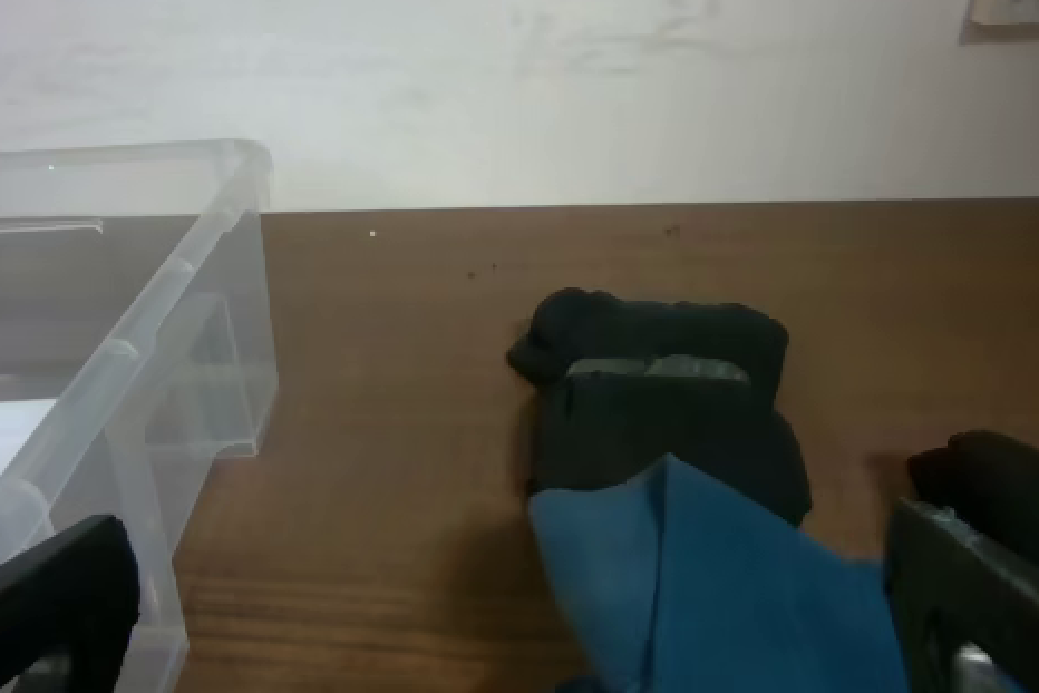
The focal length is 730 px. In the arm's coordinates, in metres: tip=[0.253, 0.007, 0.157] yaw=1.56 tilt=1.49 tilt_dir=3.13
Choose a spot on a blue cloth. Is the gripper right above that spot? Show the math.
Blue cloth: pixel (710, 600)
Spot straight below the gripper: below the image
Offset right in the image: about 0.061 m
Offset up in the image: about 0.068 m
Image right, in the arm's axes = (cos(yaw), sin(yaw)) = (cos(1.56), sin(1.56)) = (0.011, 1.000)
Image up, in the arm's axes = (-sin(yaw), cos(yaw)) = (-1.000, 0.011)
Move = offset right * image right + offset up * image up = 0.061 * (0.011, 1.000) + 0.068 * (-1.000, 0.011) = (-0.067, 0.062) m
Target = tip + move = (0.253, 0.007) + (-0.067, 0.062) = (0.186, 0.069) m
Length of the move = sqrt((-0.067)^2 + 0.062^2) = 0.091 m
Lined up (within 0.02 m)? 0.091 >= 0.02, so no
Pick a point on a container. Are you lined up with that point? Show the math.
Container: pixel (25, 348)
Spot straight below the gripper: below the image
Offset right in the image: about -0.281 m
Offset up in the image: about 0.295 m
Image right, in the arm's axes = (cos(yaw), sin(yaw)) = (cos(1.56), sin(1.56)) = (0.011, 1.000)
Image up, in the arm's axes = (-sin(yaw), cos(yaw)) = (-1.000, 0.011)
Move = offset right * image right + offset up * image up = -0.281 * (0.011, 1.000) + 0.295 * (-1.000, 0.011) = (-0.298, -0.278) m
Target = tip + move = (0.253, 0.007) + (-0.298, -0.278) = (-0.045, -0.271) m
Length of the move = sqrt((-0.298)^2 + (-0.278)^2) = 0.408 m
Lined up (within 0.02 m)? 0.408 >= 0.02, so no
